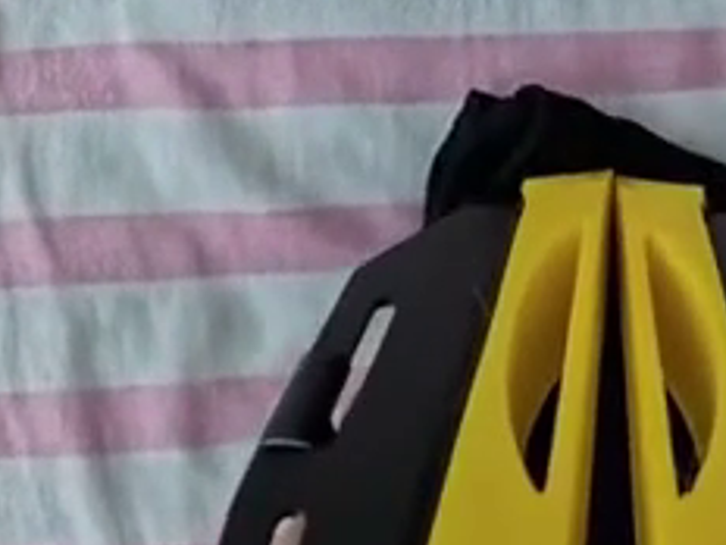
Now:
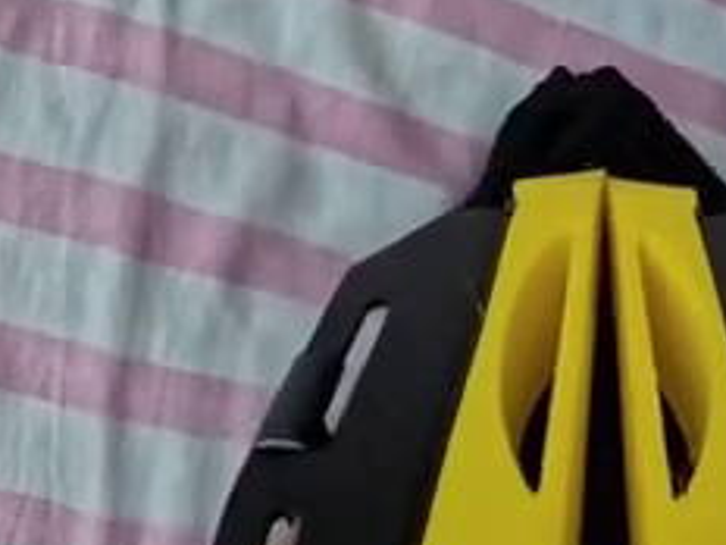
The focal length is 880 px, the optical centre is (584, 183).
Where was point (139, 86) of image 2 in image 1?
[33, 285]
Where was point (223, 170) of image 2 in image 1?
[147, 337]
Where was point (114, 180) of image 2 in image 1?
[44, 388]
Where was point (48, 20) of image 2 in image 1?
out of view
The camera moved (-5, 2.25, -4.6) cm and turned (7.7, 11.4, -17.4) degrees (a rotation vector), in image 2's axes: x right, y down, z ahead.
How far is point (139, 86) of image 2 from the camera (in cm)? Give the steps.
In image 1: (33, 285)
Lens distortion: too large to triangulate
Depth by eye ≈ 18.0 cm
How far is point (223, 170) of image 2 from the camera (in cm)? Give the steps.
In image 1: (147, 337)
Lens distortion: too large to triangulate
Depth by eye ≈ 18.9 cm
